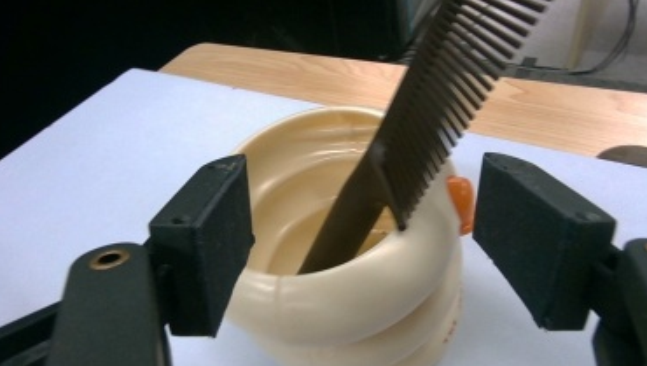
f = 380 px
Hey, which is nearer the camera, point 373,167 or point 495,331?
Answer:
Point 373,167.
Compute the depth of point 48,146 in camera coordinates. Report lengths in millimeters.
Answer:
416 millimetres.
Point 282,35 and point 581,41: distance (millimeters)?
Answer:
1051 millimetres.
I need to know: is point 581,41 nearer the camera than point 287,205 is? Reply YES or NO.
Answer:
NO.
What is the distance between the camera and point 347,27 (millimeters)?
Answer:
1307 millimetres.
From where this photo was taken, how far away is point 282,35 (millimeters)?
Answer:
1380 millimetres.
